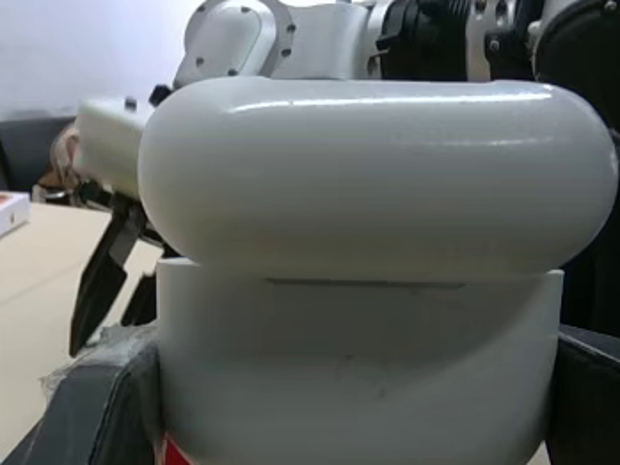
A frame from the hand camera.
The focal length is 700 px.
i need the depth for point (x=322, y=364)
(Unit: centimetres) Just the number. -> 8.6
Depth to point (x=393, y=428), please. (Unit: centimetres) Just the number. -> 8.6
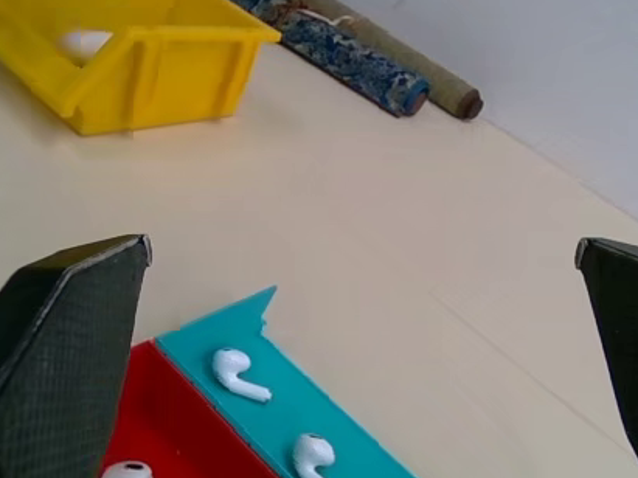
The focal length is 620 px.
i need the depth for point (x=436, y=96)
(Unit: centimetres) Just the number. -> 78.0
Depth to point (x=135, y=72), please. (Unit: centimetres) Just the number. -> 38.9
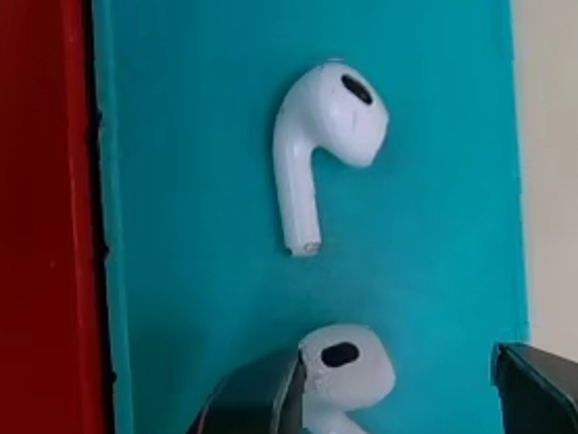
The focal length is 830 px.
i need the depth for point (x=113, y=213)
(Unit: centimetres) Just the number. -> 12.5
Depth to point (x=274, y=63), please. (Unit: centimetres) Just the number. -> 15.4
